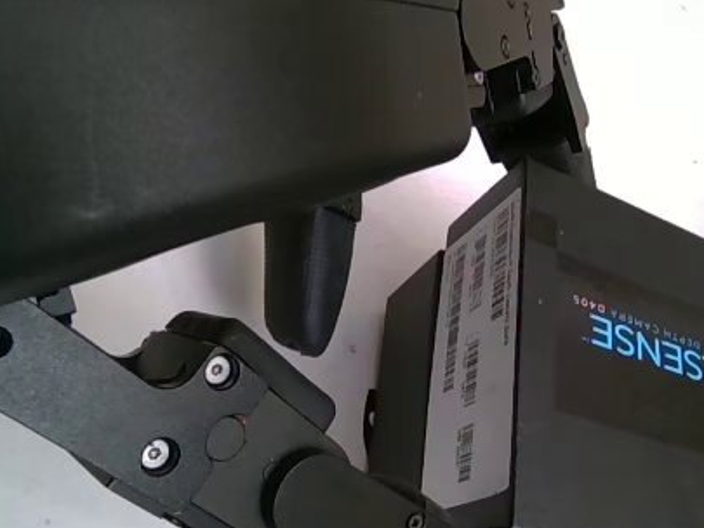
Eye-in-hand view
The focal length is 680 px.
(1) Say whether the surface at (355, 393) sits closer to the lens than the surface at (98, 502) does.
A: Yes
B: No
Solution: B
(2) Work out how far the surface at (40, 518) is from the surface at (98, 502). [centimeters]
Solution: 1.2 centimetres
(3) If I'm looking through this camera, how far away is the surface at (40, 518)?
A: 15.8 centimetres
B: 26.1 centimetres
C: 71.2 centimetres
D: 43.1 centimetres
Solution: A
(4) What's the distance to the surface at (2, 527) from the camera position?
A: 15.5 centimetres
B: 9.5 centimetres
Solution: A
